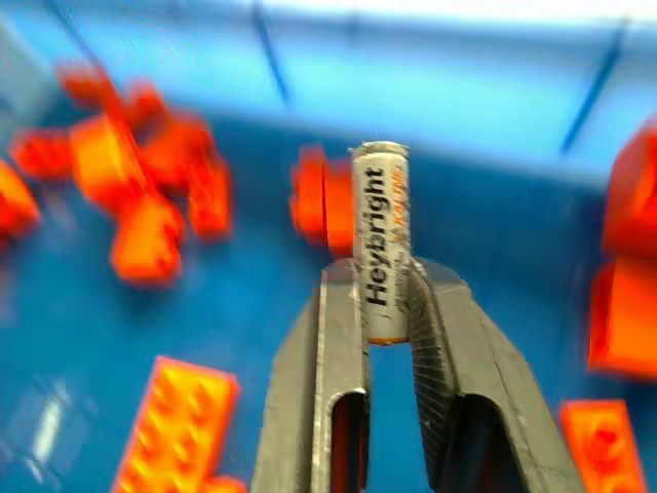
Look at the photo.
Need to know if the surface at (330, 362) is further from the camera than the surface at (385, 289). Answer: no
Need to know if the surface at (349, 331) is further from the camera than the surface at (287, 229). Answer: no
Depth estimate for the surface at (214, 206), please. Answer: 0.197 metres
